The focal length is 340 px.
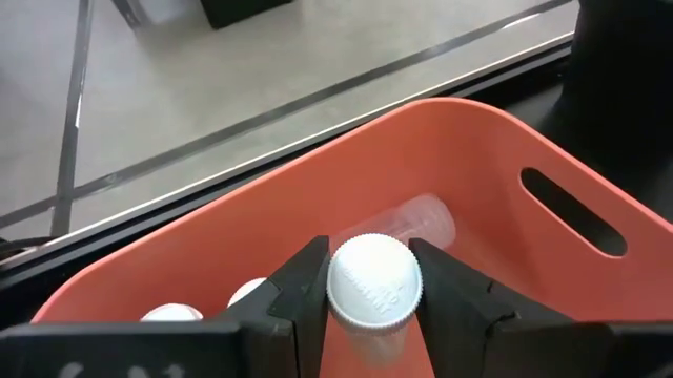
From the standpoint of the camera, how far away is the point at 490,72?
256 millimetres

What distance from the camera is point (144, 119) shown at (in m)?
1.65

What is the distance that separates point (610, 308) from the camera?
0.13m

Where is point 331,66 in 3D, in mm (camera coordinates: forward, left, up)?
(1695, 38, 626)

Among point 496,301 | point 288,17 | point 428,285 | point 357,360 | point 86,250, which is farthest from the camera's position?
point 288,17

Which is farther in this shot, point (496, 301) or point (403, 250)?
point (403, 250)

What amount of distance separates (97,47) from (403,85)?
195.9cm

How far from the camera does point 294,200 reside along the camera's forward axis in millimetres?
149

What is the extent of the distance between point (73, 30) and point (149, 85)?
106.9 centimetres

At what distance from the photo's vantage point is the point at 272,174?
0.14 m

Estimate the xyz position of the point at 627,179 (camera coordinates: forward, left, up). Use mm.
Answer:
(208, -178, 8)

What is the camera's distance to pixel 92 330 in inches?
1.38

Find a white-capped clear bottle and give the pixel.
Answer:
[375,282]

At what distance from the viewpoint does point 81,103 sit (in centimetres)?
179.3

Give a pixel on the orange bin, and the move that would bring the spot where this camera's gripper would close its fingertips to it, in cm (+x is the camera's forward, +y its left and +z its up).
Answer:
(494, 167), offset (4.6, -6.1, 3.0)

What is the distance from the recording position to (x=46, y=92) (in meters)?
1.88

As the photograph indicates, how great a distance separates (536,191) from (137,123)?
1.83 metres

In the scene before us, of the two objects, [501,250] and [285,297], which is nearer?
[285,297]

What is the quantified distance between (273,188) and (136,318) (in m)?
0.08
